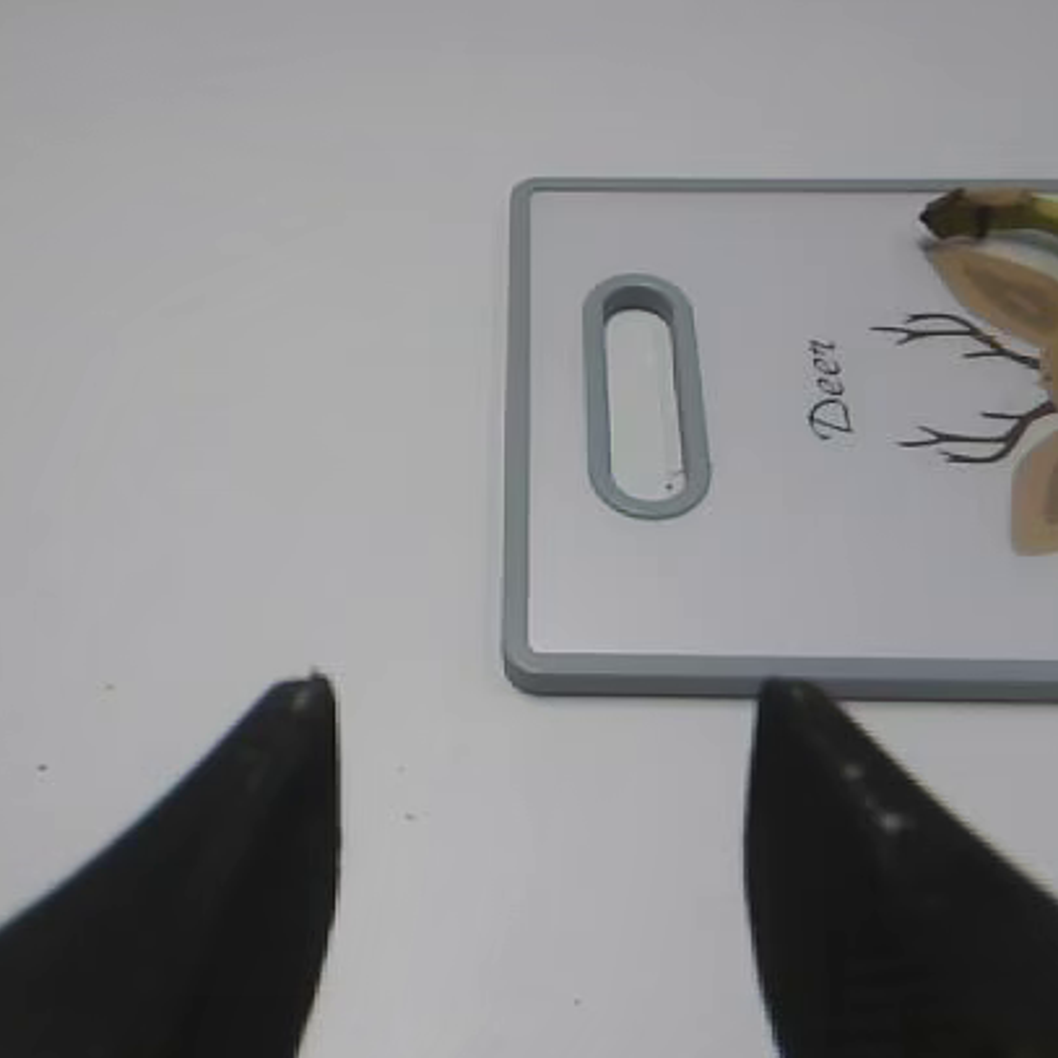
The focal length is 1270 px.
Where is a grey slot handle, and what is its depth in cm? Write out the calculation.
Position in the image: (625, 292)
Endpoints: (584, 399), (701, 393)
Apparent size = sqrt((701 - 584)**2 + (399 - 393)**2) = 117 px
Real size ~ 4.0 cm
Distance from the camera = focal length * real size / apparent size = 1270 * 4.0 / 117 = 43.4 cm
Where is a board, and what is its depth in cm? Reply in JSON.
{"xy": [866, 531], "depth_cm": 40.4}
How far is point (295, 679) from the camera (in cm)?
37.3
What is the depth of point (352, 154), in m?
0.536
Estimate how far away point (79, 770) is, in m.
0.358
